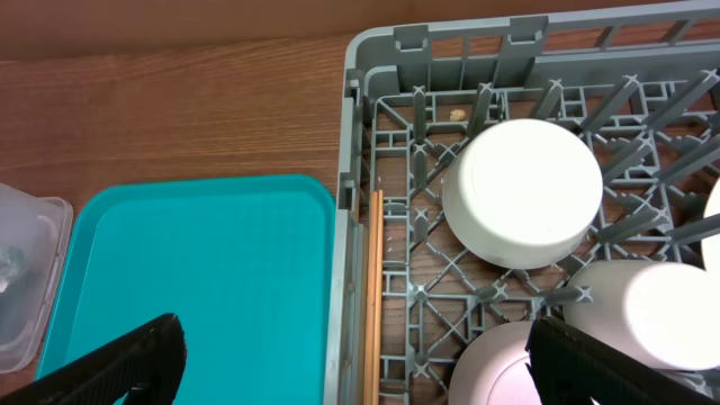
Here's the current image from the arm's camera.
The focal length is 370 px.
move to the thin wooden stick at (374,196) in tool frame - 1.4 cm right, 6.6 cm down and 24.0 cm forward
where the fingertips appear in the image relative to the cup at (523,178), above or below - Below
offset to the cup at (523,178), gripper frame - 11.6 cm right, 2.1 cm down and 16.9 cm forward
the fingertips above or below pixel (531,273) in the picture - Below
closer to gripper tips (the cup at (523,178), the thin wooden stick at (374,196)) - The cup
